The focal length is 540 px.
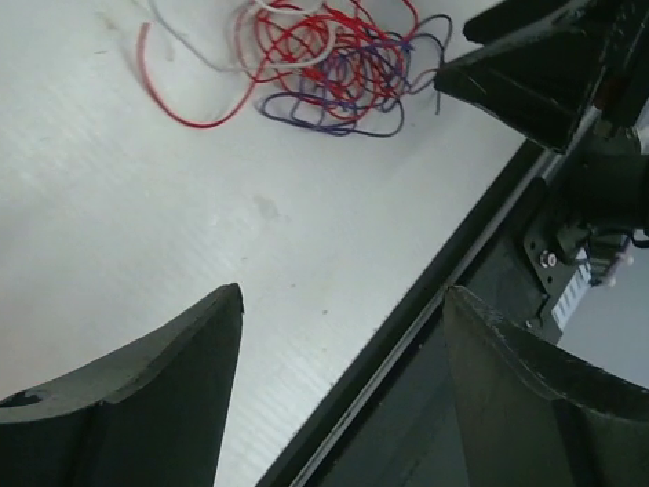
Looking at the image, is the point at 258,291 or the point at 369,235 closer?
the point at 258,291

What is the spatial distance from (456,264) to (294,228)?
0.146 metres

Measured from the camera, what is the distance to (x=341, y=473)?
34.7 cm

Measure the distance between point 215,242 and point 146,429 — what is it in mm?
207

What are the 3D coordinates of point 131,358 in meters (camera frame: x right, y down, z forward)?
(-0.033, 0.020, 0.095)

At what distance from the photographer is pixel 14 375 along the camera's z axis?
0.237 metres

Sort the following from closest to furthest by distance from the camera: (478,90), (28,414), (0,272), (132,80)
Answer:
(28,414) < (0,272) < (132,80) < (478,90)

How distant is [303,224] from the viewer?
314 mm

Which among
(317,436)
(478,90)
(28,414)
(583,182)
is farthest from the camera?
(583,182)

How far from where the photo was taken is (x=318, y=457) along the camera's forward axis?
0.341m

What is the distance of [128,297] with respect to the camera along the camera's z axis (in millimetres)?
261

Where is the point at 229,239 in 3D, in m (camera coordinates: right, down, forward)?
(-0.050, -0.002, 0.288)

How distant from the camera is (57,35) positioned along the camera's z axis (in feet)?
0.759

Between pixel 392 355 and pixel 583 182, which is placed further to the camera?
pixel 583 182

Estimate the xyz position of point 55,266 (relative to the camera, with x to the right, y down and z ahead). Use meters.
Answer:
(-0.118, 0.010, 0.241)

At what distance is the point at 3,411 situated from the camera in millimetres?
66

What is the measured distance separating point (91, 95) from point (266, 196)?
9.9 cm

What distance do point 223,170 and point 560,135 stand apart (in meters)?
0.171

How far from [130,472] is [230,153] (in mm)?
223

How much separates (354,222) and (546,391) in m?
0.261

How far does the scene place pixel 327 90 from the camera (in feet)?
1.019

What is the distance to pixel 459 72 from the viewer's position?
0.273 metres

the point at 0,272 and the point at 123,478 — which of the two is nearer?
the point at 123,478
